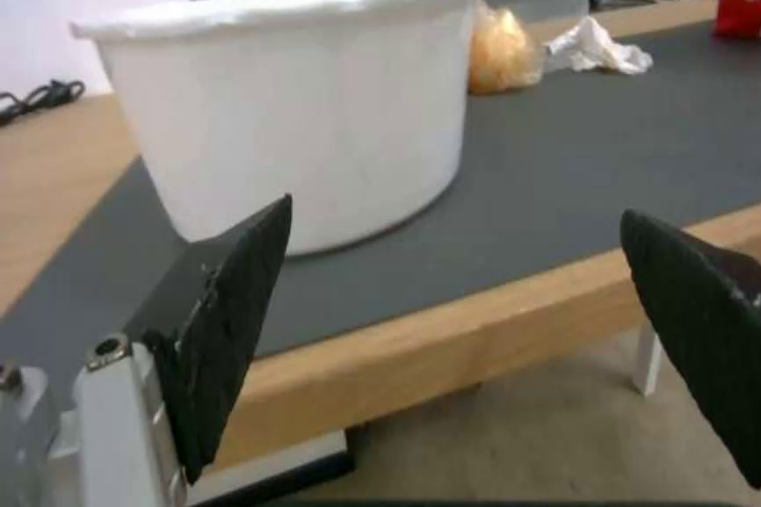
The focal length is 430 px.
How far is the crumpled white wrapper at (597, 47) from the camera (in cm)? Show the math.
True span ~ 5.1 cm
Edge pixels: (597, 69), (598, 23)
Span in the image = sqrt((598 - 597)**2 + (69 - 23)**2) = 46 px
Distance from the camera = focal length * true span / span in the image = 430 * 5.1 / 46 = 47.7 cm
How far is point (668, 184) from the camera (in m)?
0.250
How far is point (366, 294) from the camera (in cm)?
20.0
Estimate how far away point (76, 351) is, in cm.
18.4
